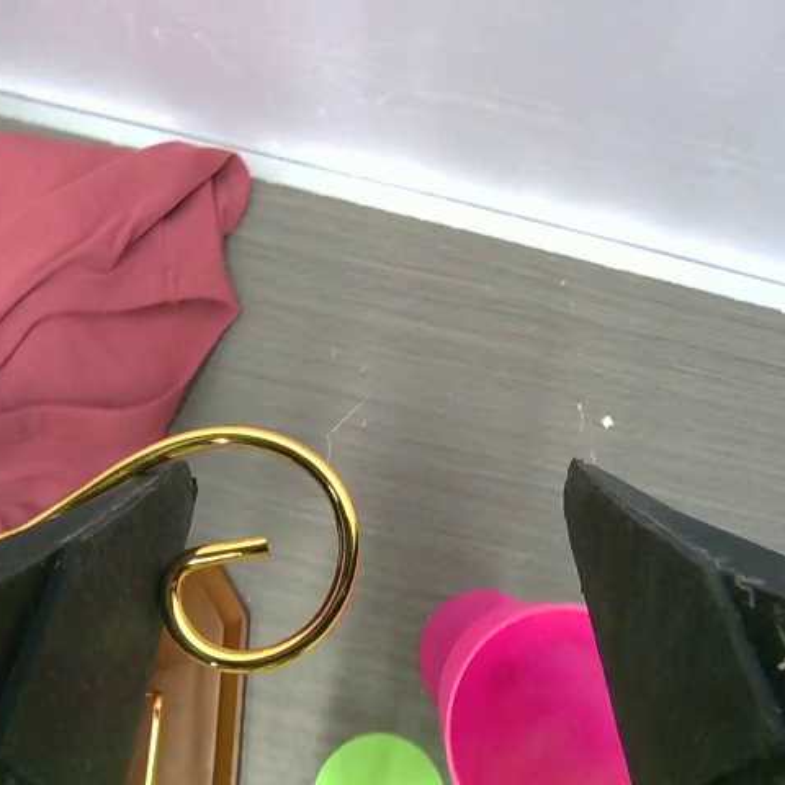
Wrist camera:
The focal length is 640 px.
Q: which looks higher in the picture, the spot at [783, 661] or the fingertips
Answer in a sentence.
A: The fingertips are higher in the picture.
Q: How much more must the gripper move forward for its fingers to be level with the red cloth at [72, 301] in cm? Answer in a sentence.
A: Along the tool axis, the red cloth sits beyond the tool tip by 20.7 cm.
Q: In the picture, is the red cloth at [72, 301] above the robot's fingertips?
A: Yes.
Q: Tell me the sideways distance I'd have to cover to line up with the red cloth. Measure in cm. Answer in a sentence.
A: The left-right offset of the red cloth with respect to the end effector is 18.4 cm left.
